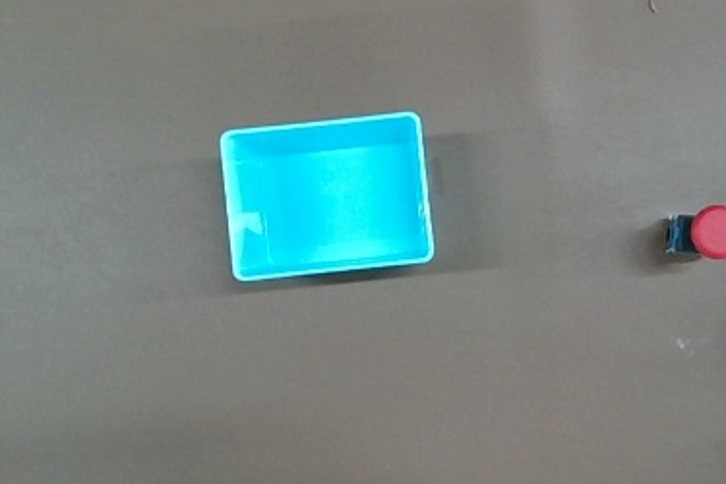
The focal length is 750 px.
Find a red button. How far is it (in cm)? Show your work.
Position in the image: (719, 231)
Endpoints: (718, 206), (718, 258)
Size in the image = 258 − 206 = 52 px
Physical size ≈ 3.7 cm
Distance from the camera = focal length × physical size ÷ size in the image = 750 × 3.7 ÷ 52 = 53.4 cm
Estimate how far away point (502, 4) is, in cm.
60.8
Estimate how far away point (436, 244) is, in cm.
60.3
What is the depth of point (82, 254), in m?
0.599
